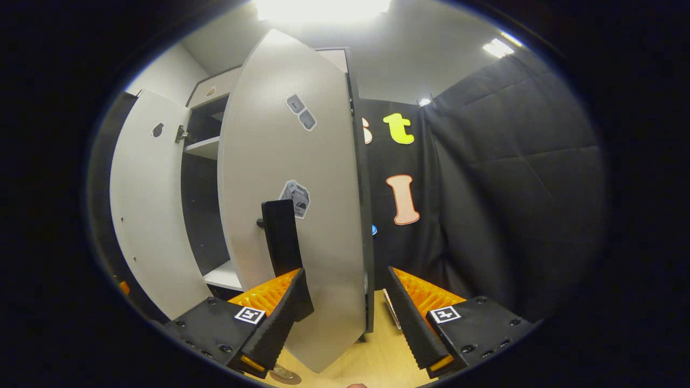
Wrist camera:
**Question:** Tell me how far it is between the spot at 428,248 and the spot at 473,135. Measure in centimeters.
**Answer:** The distance of the spot at 428,248 from the spot at 473,135 is about 83.4 centimeters.

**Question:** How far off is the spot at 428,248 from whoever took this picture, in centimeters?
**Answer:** The distance between the lens and the spot at 428,248 is 98.1 centimeters.

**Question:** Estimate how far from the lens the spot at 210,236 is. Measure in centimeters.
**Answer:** The estimated depth of the spot at 210,236 from the camera is 46.7 centimeters.

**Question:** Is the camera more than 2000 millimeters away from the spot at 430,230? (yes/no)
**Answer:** No.

